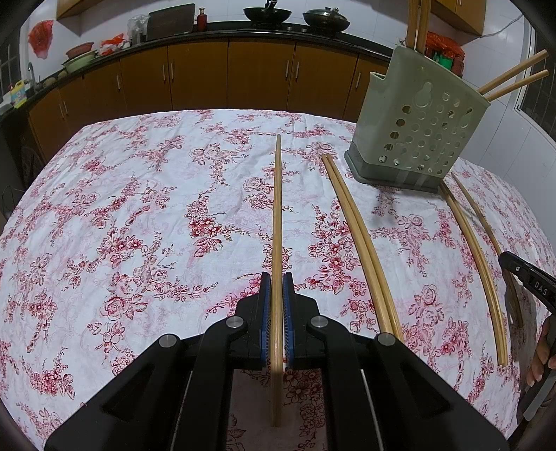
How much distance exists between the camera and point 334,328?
2.83 inches

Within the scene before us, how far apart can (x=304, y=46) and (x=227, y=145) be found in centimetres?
117.6

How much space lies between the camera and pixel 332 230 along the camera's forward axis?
16.4 cm

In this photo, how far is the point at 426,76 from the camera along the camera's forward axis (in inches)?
4.41

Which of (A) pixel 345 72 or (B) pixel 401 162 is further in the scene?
(A) pixel 345 72

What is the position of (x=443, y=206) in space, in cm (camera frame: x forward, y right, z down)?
(20.9, 20.3, -2.3)

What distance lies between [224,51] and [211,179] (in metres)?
1.229

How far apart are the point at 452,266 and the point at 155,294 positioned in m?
0.244

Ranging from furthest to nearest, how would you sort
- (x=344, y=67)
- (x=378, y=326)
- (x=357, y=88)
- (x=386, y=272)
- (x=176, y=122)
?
(x=357, y=88), (x=344, y=67), (x=176, y=122), (x=386, y=272), (x=378, y=326)

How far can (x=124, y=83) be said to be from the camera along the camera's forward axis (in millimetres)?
941

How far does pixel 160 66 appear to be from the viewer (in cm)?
92.3

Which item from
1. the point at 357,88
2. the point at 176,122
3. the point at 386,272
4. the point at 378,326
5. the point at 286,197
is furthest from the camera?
the point at 357,88

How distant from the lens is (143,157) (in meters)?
0.201

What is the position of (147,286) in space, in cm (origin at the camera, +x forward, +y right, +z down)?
(11.7, -8.3, 3.9)

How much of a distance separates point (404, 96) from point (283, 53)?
120.3cm

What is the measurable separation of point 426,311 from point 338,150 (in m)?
0.201

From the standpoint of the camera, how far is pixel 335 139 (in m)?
0.263

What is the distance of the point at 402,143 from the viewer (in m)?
0.174

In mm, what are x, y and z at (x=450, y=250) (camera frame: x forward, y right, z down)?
(165, 171, 25)

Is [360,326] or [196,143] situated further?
[196,143]

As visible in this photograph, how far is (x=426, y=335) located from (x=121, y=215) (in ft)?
0.841

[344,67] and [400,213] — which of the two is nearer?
[400,213]

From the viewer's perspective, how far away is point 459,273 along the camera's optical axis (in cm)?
14.9
